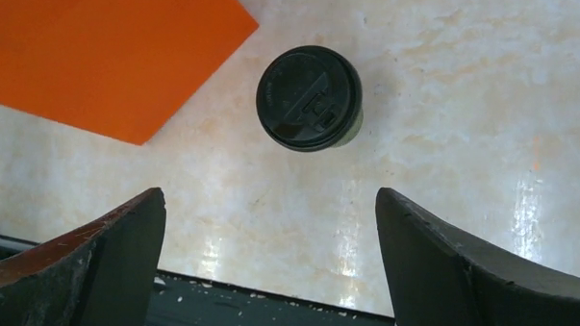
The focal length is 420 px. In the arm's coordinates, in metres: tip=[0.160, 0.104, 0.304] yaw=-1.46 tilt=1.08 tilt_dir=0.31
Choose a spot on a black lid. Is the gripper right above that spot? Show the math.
Black lid: pixel (310, 92)
Spot straight below the gripper: (376, 204)
Offset right in the picture: about -0.034 m
Offset up in the picture: about 0.088 m
Picture right, in the arm's axes = (cos(yaw), sin(yaw)) = (cos(-1.46), sin(-1.46)) = (0.111, -0.994)
Picture up, in the arm's axes = (-sin(yaw), cos(yaw)) = (0.994, 0.111)
Move = offset right * picture right + offset up * picture up = -0.034 * (0.111, -0.994) + 0.088 * (0.994, 0.111) = (0.084, 0.044) m
Target = tip + move = (0.160, 0.104) + (0.084, 0.044) = (0.244, 0.148) m
Distance to move = sqrt(0.084^2 + 0.044^2) = 0.095 m
Lined up (within 0.02 m)? 0.095 >= 0.02, so no
